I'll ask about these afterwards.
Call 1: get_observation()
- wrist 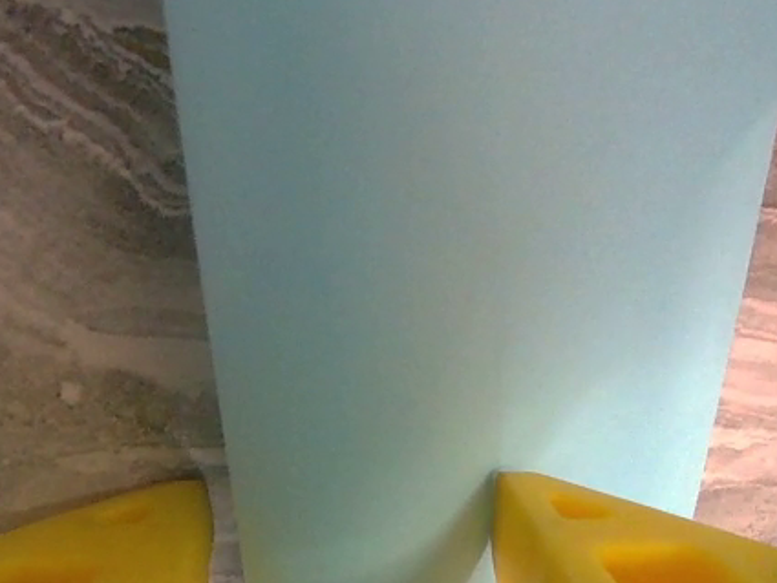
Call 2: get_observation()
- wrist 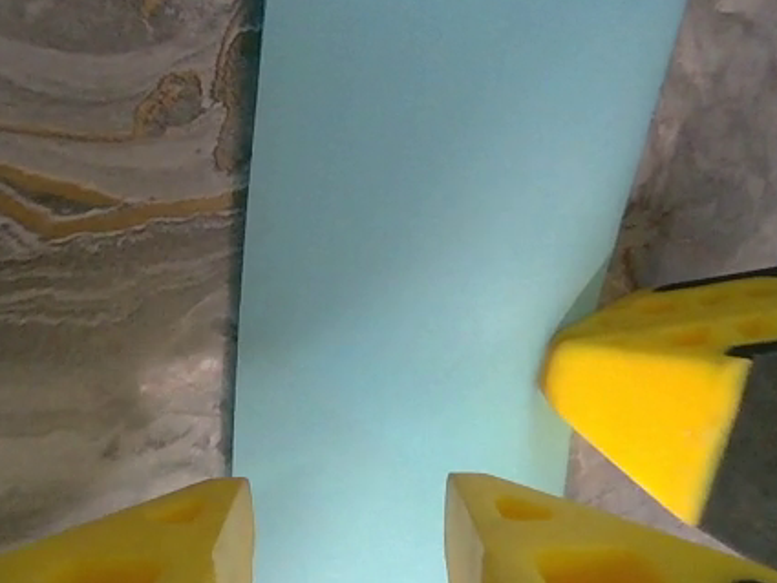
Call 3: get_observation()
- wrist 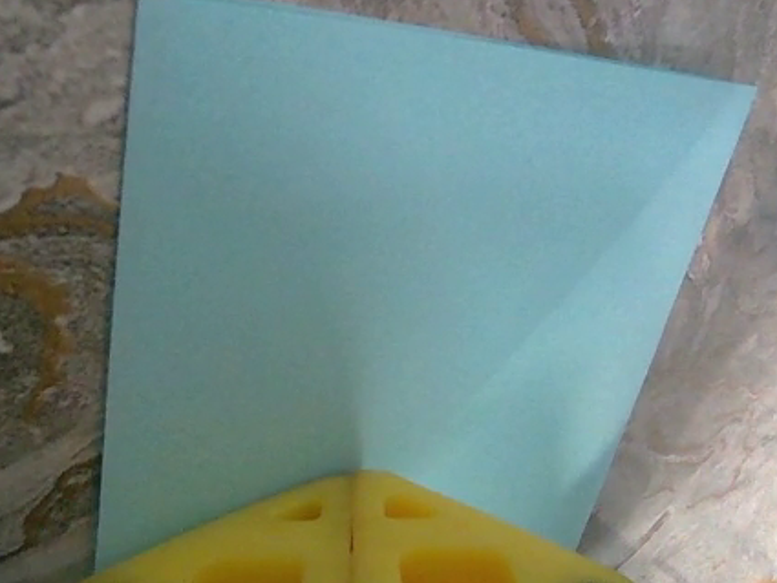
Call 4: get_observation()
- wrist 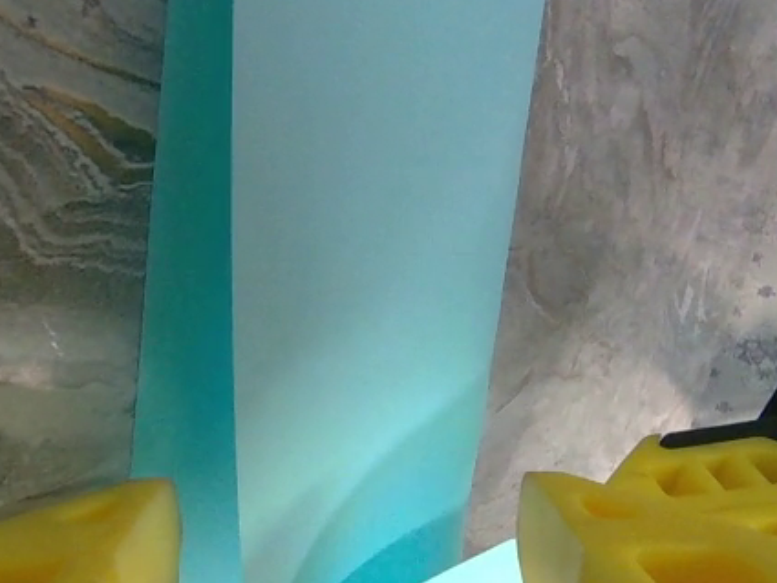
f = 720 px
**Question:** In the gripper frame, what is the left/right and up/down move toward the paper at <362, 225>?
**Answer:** 0.3 centimeters right and 2.3 centimeters up

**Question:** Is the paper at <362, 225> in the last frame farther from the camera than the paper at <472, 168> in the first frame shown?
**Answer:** Yes

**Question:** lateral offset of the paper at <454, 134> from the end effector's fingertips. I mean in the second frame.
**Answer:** 1.8 centimeters right

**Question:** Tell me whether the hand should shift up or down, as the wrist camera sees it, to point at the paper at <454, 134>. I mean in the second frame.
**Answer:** Up

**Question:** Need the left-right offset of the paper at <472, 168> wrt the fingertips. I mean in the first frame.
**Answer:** 1.5 centimeters right

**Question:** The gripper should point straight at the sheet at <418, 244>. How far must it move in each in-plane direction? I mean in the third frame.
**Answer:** 0.8 centimeters right and 3.7 centimeters up

